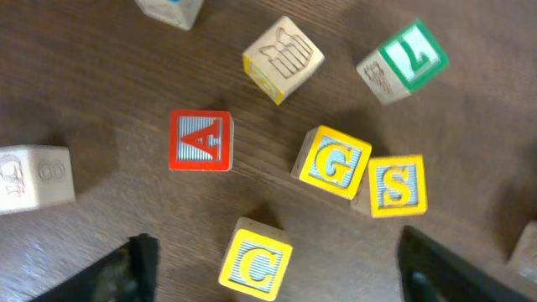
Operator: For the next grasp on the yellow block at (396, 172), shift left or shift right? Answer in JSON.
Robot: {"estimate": "right"}
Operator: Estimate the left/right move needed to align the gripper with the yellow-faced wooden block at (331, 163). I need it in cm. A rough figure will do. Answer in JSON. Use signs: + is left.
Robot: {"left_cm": -3}
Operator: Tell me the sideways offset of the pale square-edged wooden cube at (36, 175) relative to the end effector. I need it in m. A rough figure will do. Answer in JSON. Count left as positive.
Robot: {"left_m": 0.11}
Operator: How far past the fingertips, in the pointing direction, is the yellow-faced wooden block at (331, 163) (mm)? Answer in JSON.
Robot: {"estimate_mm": 53}
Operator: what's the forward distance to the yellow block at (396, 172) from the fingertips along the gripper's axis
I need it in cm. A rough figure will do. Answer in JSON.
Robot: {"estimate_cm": 5}
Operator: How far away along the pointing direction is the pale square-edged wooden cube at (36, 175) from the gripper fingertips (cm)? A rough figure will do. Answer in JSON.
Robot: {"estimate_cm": 4}
